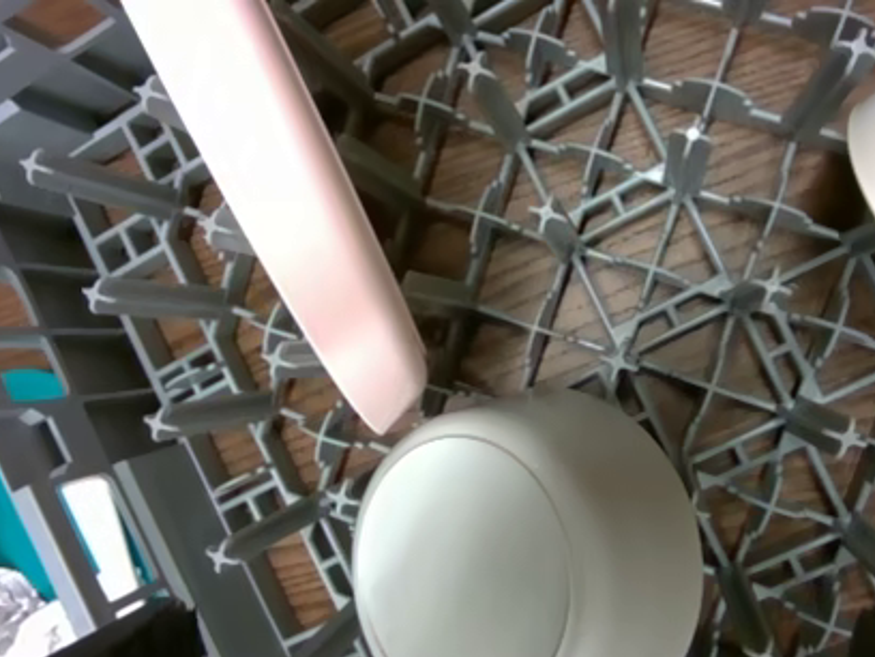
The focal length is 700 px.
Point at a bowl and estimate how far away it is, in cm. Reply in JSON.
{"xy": [526, 563], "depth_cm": 19.2}
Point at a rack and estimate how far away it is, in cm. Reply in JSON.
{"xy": [39, 239], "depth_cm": 30.9}
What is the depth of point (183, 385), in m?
0.325
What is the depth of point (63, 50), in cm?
27.0
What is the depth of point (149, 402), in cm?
31.9
